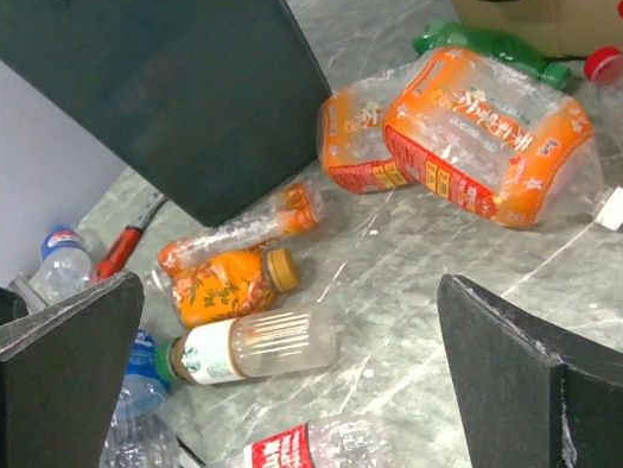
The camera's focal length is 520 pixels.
On a round trip from its current spot to the green bottle at (497, 44) and back, does the gripper's outbound leg head left in the camera view?
(A) no (B) yes
A
If a person has spotted the green bottle at (497, 44), is looking rightward in the picture the right advice for finding the yellow cap at (280, 264)?
(A) yes (B) no
B
